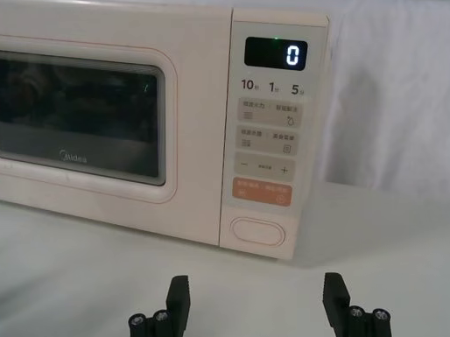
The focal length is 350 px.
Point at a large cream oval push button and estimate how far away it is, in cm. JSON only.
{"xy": [249, 229], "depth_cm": 36.2}
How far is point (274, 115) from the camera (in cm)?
31.3
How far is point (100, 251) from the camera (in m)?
0.376
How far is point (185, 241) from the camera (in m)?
0.408
